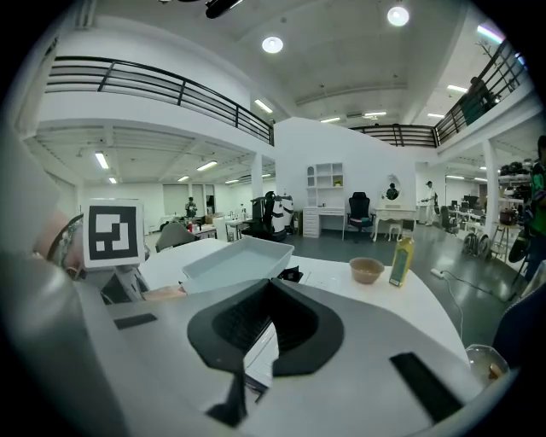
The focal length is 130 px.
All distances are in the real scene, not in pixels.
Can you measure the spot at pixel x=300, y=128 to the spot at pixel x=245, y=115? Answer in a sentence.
Taking depth into account, the spot at pixel x=300, y=128 and the spot at pixel x=245, y=115 are 5.3 feet apart.

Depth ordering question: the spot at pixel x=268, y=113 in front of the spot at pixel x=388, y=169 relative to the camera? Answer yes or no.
No.

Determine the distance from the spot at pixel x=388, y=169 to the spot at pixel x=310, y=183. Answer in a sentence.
The distance from the spot at pixel x=388, y=169 to the spot at pixel x=310, y=183 is 6.6 feet.

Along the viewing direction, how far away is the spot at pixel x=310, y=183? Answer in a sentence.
The distance from the camera to the spot at pixel x=310, y=183 is 10.9 feet.

